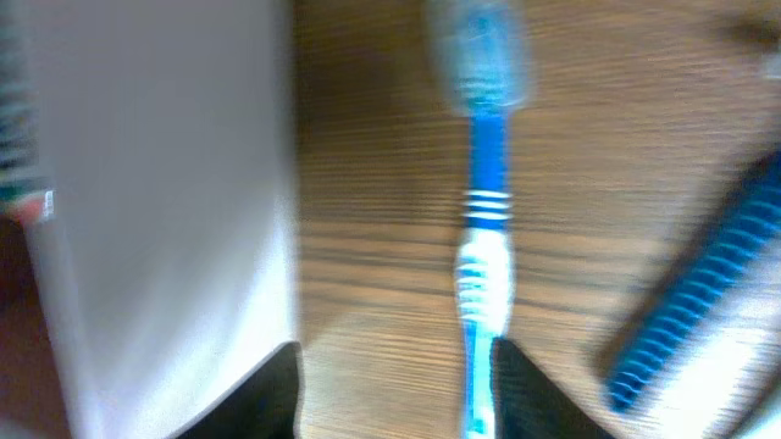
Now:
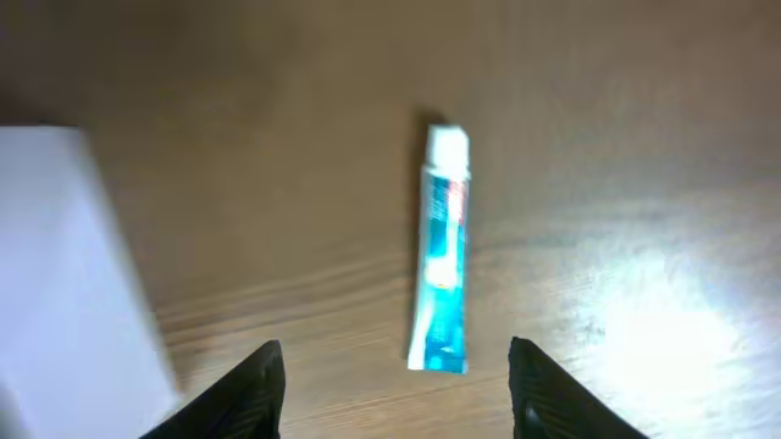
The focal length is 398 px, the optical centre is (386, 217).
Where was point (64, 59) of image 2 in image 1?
out of view
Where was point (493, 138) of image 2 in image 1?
out of view
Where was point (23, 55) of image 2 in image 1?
out of view
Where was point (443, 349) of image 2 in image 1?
out of view
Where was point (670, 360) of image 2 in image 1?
out of view
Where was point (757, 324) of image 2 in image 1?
out of view
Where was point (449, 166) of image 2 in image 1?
out of view
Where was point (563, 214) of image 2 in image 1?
out of view
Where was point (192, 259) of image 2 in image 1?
[396, 159]
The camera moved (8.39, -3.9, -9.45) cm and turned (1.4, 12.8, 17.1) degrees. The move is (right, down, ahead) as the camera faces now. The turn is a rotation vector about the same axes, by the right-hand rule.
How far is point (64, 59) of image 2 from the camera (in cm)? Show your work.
Match in image 1: out of view, so can't triangulate
Estimated depth ≈ 21.8 cm
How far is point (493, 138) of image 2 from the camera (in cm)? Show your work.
Match in image 1: out of view, so can't triangulate
Estimated depth ≈ 20.9 cm
